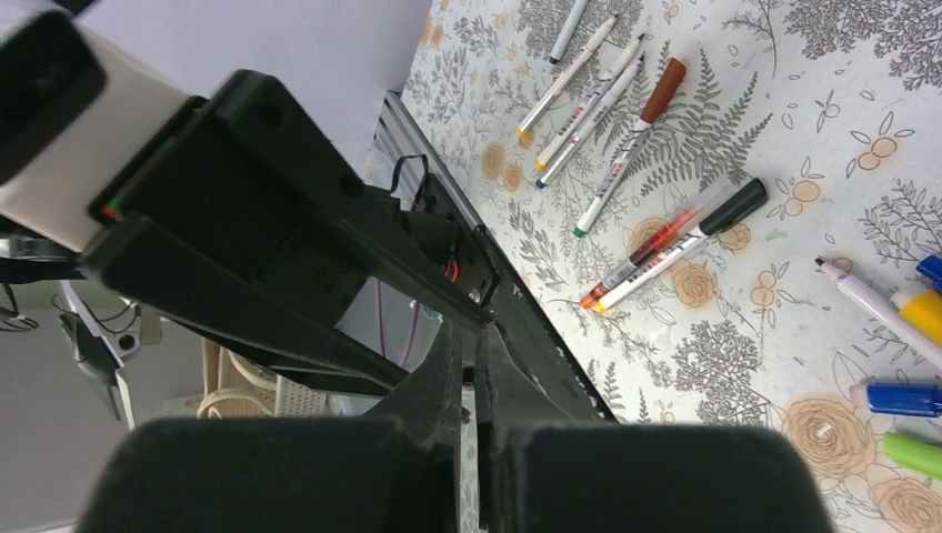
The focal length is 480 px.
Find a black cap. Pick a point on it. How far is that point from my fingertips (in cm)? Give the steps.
Where the fingertips would meet: at (472, 328), depth ≈ 14.9 cm
Black cap: at (750, 197), depth ≈ 27.0 cm
Forward = object depth - fingertip depth = 27.0 - 14.9 = 12.1 cm
Right of the fingertips ≈ 15.6 cm
Down from the fingertips ≈ -6.0 cm
Distance = √(forward² + right² + down²) = √(12.1² + 15.6² + (-6.0)²) = 20.6 cm
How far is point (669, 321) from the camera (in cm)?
32.2
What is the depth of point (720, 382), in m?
0.29
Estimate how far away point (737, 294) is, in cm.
28.4
